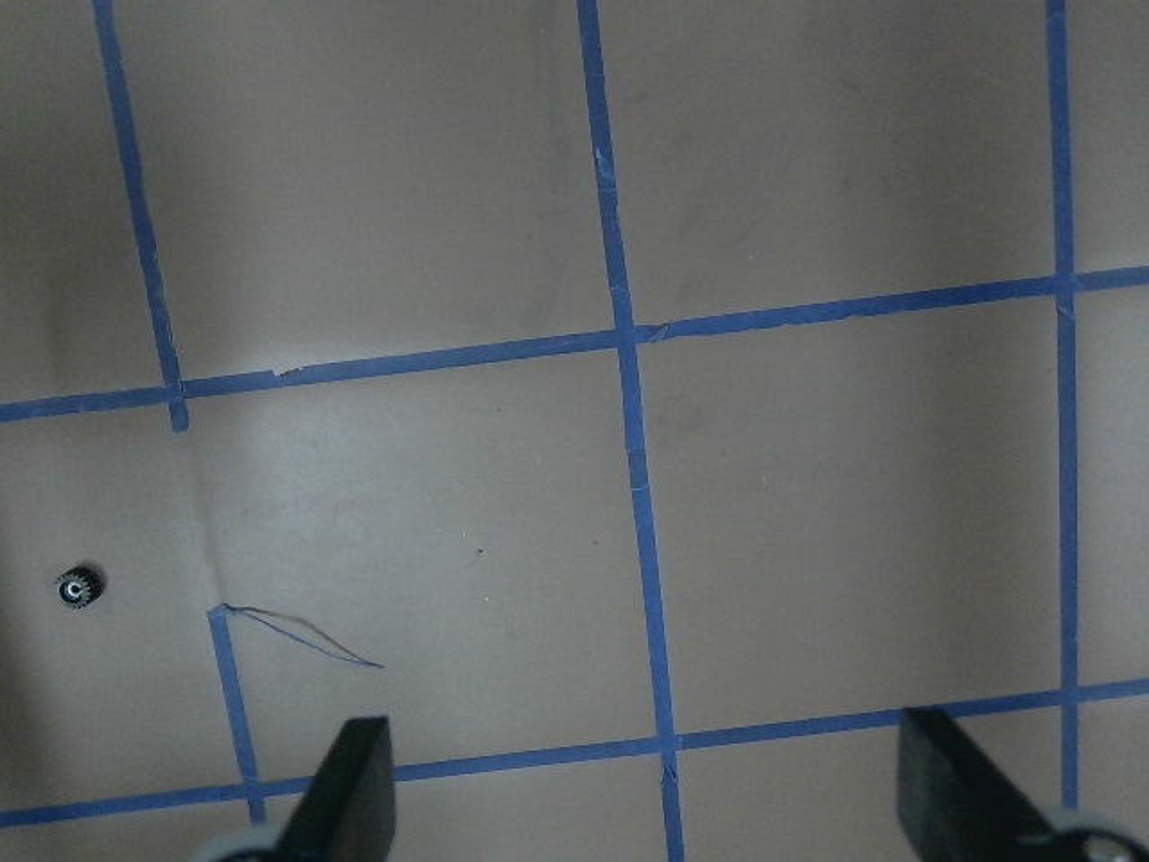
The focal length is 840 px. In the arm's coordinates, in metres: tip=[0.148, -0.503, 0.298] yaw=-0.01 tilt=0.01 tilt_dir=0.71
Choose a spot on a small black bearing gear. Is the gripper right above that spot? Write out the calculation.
Small black bearing gear: pixel (81, 584)
Spot straight below the gripper: (596, 478)
Gap right in the picture ≈ -0.289 m
Gap up in the picture ≈ -0.051 m
Picture right, in the arm's axes = (cos(yaw), sin(yaw)) = (cos(-0.01), sin(-0.01)) = (1.000, -0.010)
Picture up, in the arm's axes = (-sin(yaw), cos(yaw)) = (0.010, 1.000)
Move = gap right * picture right + gap up * picture up = -0.289 * (1.000, -0.010) + (-0.051) * (0.010, 1.000) = (-0.290, -0.048) m
Goal = tip + move = (0.148, -0.503) + (-0.290, -0.048) = (-0.142, -0.551) m
Length of the move = sqrt((-0.290)^2 + (-0.048)^2) = 0.294 m
Lined up (within 0.02 m)? 0.294 >= 0.02, so no
